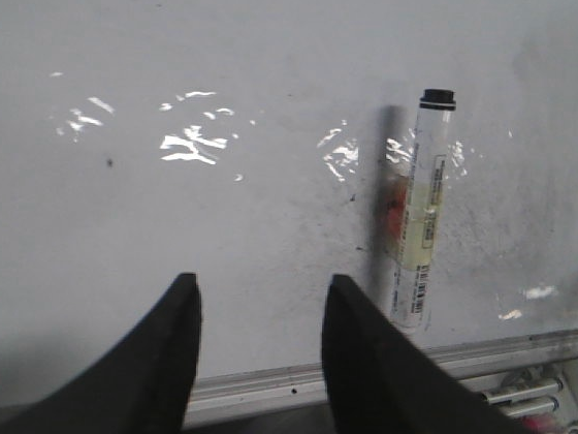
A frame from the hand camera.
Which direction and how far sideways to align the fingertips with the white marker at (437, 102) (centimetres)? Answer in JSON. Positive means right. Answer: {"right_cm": 7.8}
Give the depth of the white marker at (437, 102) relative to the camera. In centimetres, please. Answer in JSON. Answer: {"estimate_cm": 22.9}
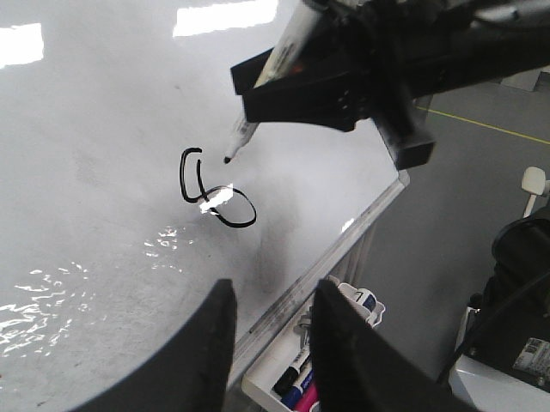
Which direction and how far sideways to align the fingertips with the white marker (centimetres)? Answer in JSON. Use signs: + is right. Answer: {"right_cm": 2.0}
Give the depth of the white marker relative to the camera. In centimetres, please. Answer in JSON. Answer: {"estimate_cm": 23.1}
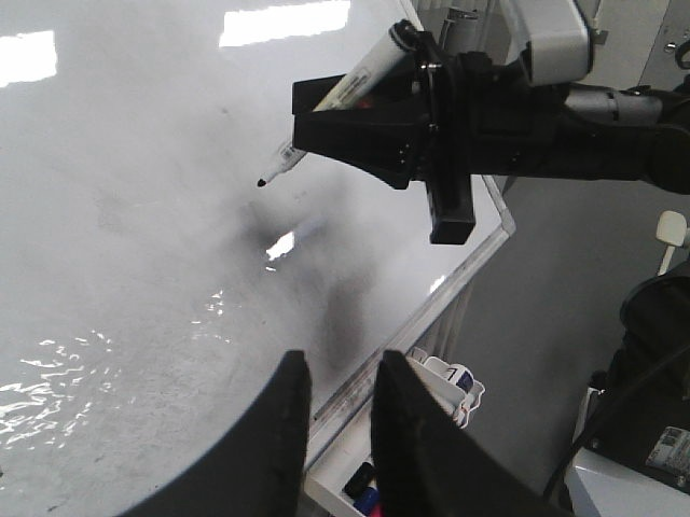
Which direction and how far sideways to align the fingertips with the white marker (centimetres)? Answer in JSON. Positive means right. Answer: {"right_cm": 2.7}
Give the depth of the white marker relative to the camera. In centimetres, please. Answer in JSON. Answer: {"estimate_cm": 26.4}
